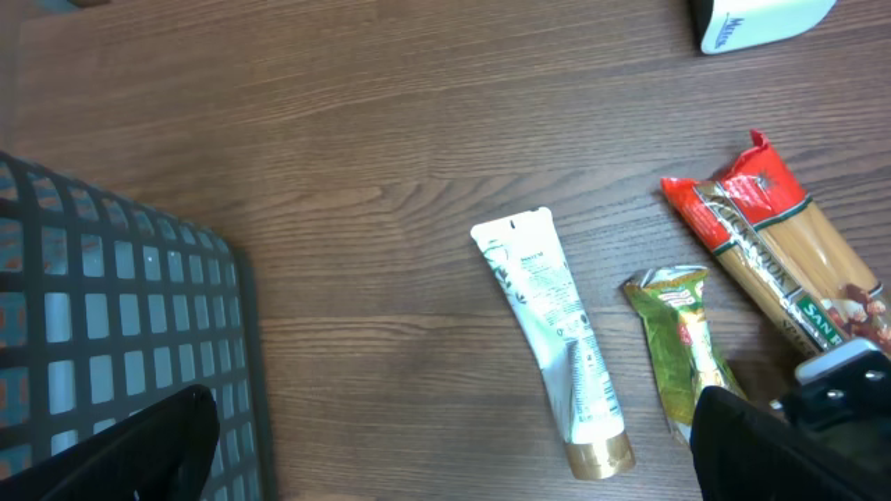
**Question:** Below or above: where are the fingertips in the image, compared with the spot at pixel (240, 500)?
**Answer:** The fingertips appear above the spot at pixel (240, 500) in the image.

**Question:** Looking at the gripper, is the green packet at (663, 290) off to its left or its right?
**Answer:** For the green packet at (663, 290), it's right.

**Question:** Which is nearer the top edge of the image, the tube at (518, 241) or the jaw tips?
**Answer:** The tube at (518, 241) is nearer the top of the image than the jaw tips.

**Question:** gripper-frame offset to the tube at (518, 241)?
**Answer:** The fingertips will meet the tube at (518, 241) after a gripper-frame move of 2.3 in to the right, 3.3 in down and 10.5 in forward.

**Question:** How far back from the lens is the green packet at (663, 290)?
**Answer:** About 12.7 in from the camera.

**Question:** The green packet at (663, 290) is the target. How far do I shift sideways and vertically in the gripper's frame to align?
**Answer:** Move 6.1 in to the right and 3.7 in down.

